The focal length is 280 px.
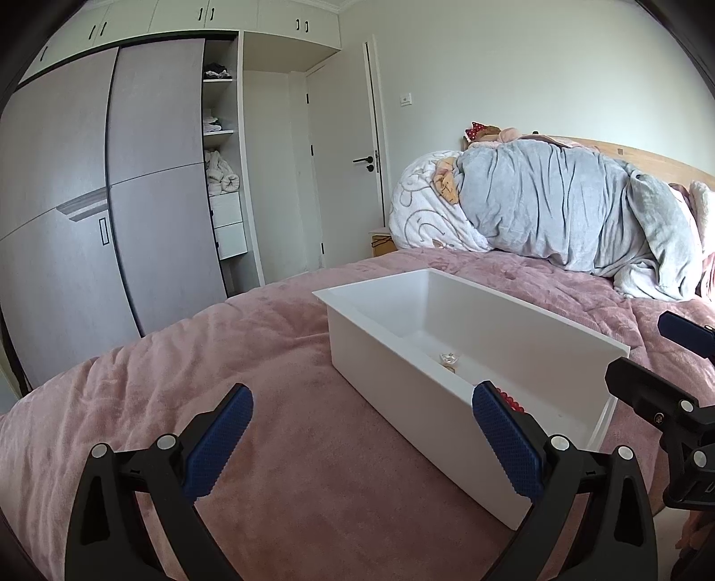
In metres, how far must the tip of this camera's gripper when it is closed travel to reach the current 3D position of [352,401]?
0.157

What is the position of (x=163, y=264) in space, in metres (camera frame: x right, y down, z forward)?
(-1.088, -0.243, 1.217)

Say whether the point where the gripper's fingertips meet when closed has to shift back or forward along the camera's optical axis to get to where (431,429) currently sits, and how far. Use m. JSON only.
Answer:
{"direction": "forward", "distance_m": 0.054}

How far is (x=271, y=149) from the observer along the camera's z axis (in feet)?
6.615

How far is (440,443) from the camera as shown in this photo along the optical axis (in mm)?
178

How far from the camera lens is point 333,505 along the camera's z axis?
0.541ft

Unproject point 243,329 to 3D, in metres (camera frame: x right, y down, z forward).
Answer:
(-0.171, 0.031, 0.378)

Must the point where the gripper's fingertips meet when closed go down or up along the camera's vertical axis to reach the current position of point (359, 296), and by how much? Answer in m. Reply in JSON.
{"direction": "up", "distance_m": 0.049}

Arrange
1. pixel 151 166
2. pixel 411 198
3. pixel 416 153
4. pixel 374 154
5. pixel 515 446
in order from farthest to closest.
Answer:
pixel 374 154 → pixel 416 153 → pixel 151 166 → pixel 411 198 → pixel 515 446

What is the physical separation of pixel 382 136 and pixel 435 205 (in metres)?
1.235

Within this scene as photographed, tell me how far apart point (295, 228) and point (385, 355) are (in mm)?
2422

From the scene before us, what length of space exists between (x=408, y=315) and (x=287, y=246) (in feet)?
7.302

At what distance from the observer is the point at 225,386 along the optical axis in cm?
29.0

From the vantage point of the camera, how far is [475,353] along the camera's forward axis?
0.329 metres

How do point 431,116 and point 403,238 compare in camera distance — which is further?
point 431,116

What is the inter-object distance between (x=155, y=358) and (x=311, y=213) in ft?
7.671

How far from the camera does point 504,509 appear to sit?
12.9 centimetres

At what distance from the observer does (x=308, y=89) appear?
1.923 m

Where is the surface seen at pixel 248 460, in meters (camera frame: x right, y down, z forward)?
(-0.099, 0.135, 0.202)

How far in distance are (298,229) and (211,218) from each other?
1.134 m

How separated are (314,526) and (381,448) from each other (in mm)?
91

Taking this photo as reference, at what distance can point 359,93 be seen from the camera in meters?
1.583

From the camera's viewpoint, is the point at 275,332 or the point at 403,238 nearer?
the point at 275,332

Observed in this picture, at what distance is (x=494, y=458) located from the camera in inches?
5.20

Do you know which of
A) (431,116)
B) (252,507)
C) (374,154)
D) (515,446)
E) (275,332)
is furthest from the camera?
(374,154)

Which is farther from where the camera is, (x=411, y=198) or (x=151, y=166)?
(x=151, y=166)

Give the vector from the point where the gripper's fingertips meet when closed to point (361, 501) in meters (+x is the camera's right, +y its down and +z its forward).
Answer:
(0.001, 0.109, 0.038)
